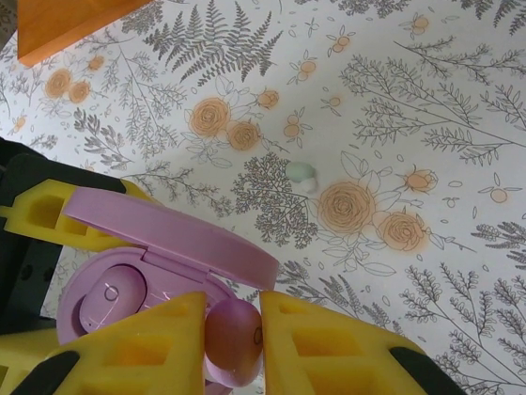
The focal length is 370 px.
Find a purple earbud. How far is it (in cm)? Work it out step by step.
Position in the image: (116, 296)
Edge pixels: (80, 309), (143, 280)
Apparent size = sqrt((143 - 80)^2 + (309 - 280)^2) = 69 px
Actual size ≈ 2.0 cm
Distance from the camera = focal length * actual size / apparent size = 370 * 2.0 / 69 = 10.7 cm
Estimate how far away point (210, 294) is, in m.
0.109
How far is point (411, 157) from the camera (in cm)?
26.8
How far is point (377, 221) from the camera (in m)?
0.263
